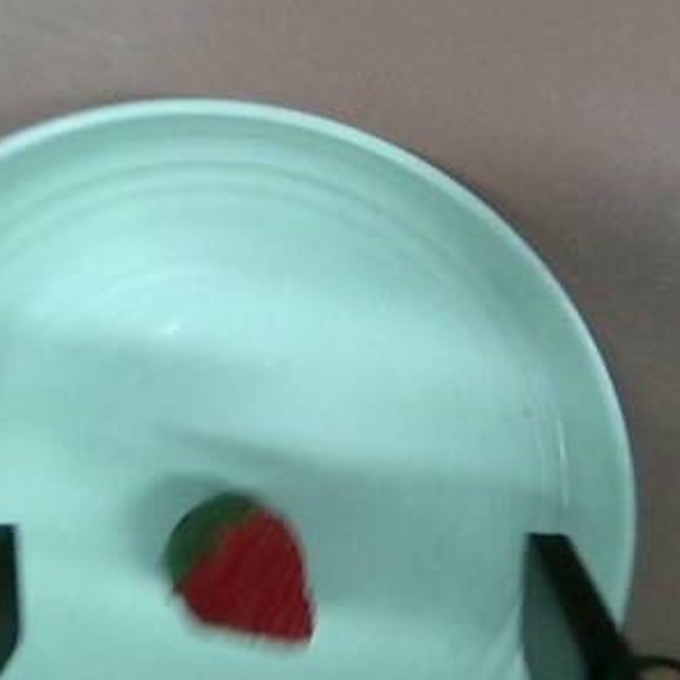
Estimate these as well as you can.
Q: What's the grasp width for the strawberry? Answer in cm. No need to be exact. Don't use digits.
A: three centimetres
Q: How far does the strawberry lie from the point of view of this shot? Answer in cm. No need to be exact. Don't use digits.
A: twenty centimetres
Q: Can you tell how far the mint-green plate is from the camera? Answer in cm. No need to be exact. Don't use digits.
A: twenty-two centimetres
